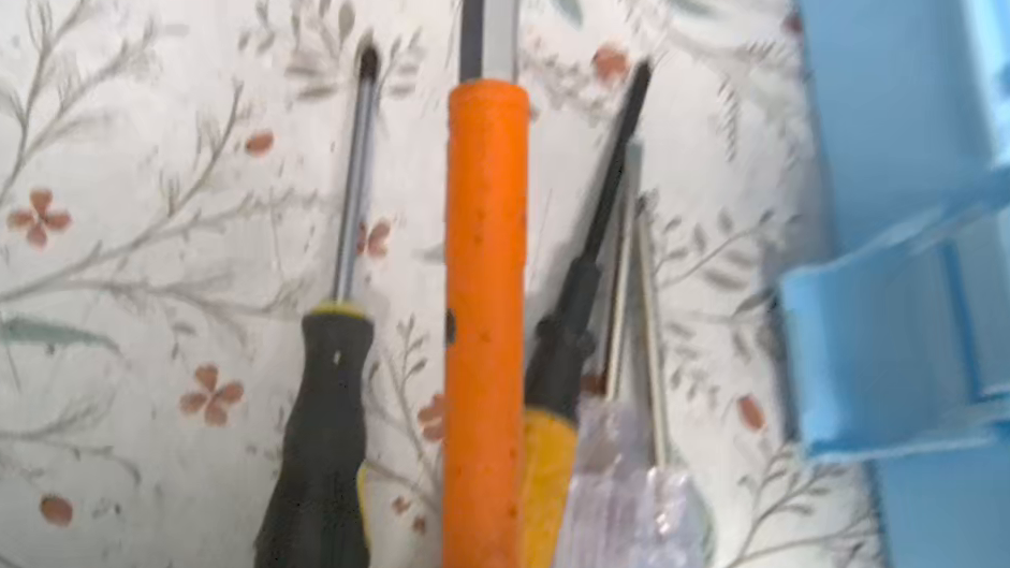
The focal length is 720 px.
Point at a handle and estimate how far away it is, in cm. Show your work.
Position in the image: (315, 524)
Edges: (267, 508), (364, 513)
Span in pixels = √((364 - 267)² + (513 - 508)²) = 97 px
Real span ≈ 2.1 cm
Distance from the camera = focal length × real span / span in pixels = 720 × 2.1 / 97 = 15.6 cm
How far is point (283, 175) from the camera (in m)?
0.196
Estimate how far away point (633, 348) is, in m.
0.197
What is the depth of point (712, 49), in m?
0.221
